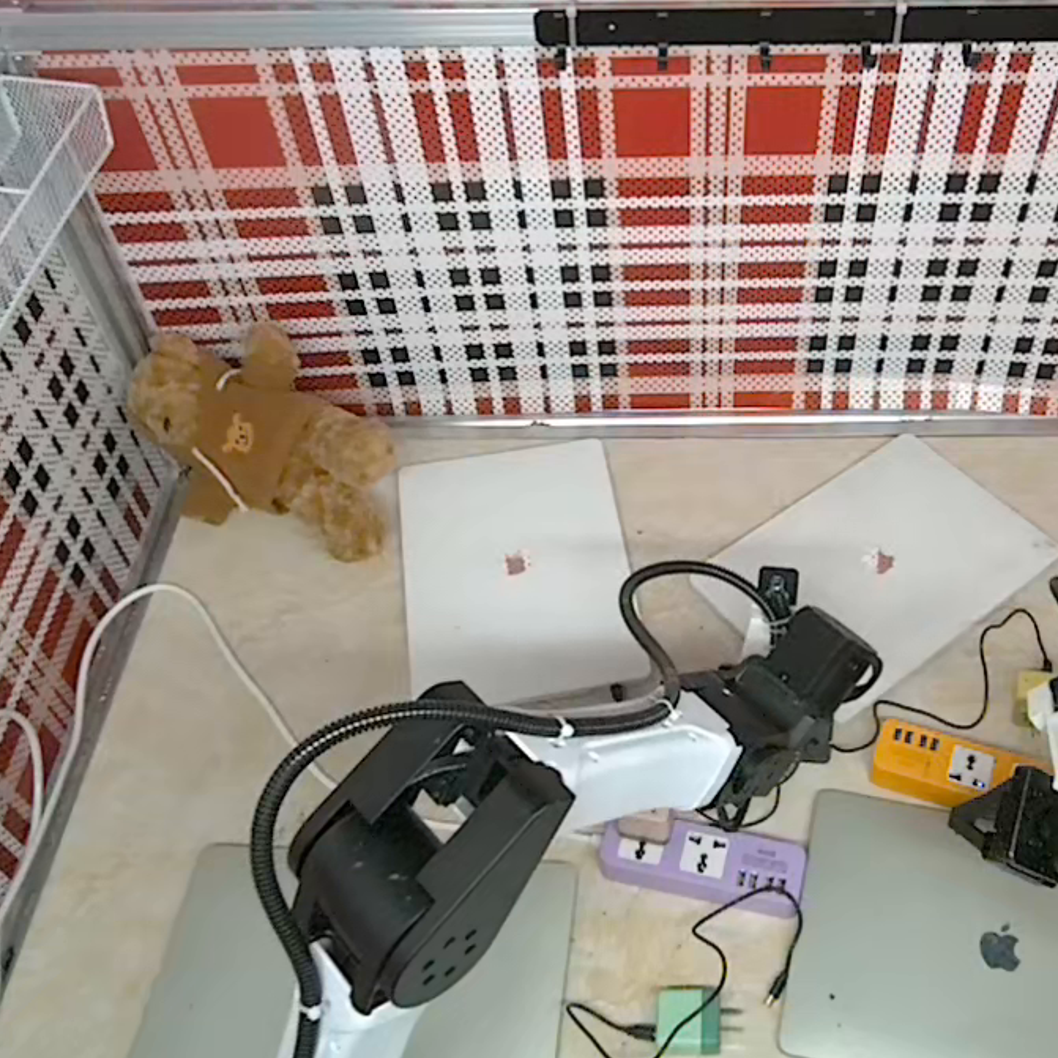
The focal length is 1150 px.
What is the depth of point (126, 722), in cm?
101.4
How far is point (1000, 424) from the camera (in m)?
1.317
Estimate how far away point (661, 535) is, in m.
1.164
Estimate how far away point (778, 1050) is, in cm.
83.4
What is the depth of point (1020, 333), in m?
1.224
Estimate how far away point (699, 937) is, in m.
0.849
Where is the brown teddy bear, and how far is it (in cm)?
(245, 431), 111.7 cm
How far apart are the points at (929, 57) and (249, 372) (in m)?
0.689
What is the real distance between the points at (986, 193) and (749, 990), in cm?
73.3
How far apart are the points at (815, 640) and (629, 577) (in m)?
0.149
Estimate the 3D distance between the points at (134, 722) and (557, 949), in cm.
43.4
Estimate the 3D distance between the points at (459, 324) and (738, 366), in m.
0.302
